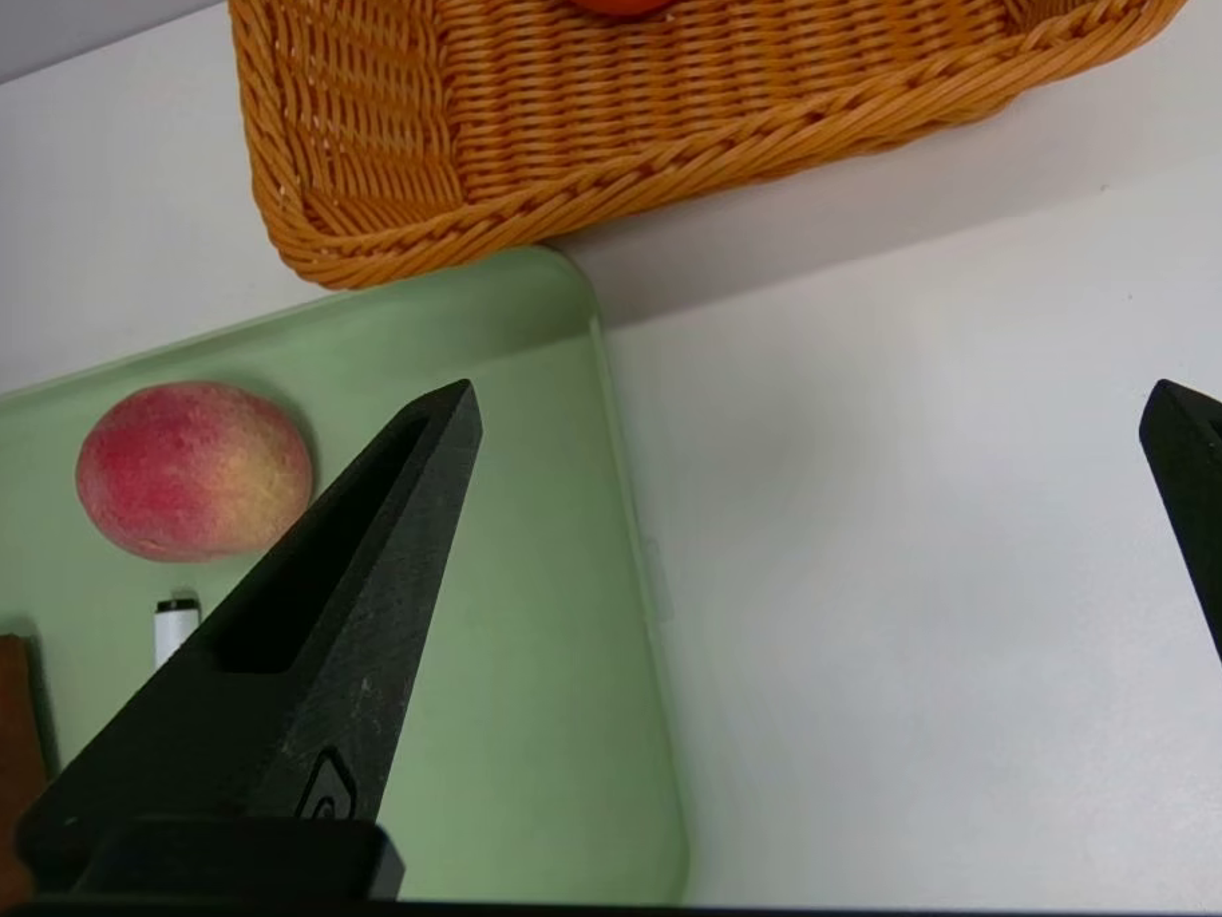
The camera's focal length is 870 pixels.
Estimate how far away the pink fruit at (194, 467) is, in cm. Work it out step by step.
Physical size ≈ 6.5 cm
Opposite edges: (194, 382), (194, 560)
Apparent size = 560 − 382 = 178 px
Distance from the camera = focal length × physical size / apparent size = 870 × 6.5 / 178 = 31.8 cm
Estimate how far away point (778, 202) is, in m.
0.341
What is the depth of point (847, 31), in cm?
32.7
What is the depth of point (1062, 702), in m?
0.297
